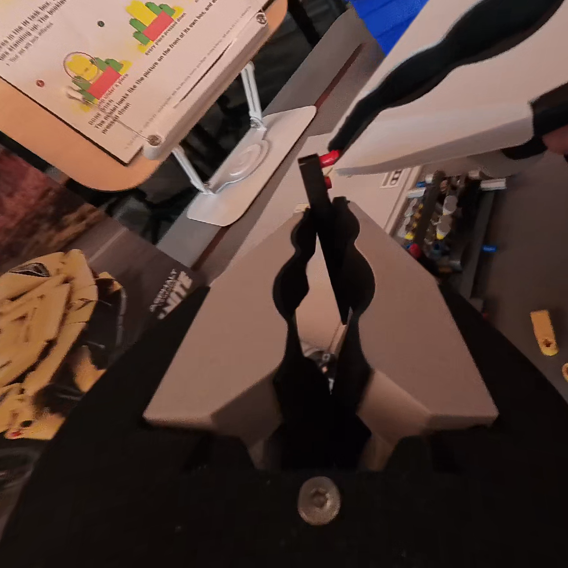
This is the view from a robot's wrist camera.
Along the camera's depth axis, how much farther is the thin black beam at x=321, y=203 than point x=424, y=37?
1) 226mm
2) 60mm
3) 31mm
4) 116mm
=> 3
Report the depth value at point x=376, y=147.
1) 34mm
2) 198mm
3) 110mm
4) 61mm
=> 3
Which is at less depth: point x=340, y=417 or the red pin at x=328, y=158?
1) point x=340, y=417
2) the red pin at x=328, y=158
=> 2
Ranking point x=480, y=213 and point x=109, y=180 by distance from the camera, which comes out farther?
1) point x=480, y=213
2) point x=109, y=180
=> 2
Quick one: depth of point x=447, y=27?
1) 67mm
2) 97mm
3) 139mm
4) 47mm
=> 2
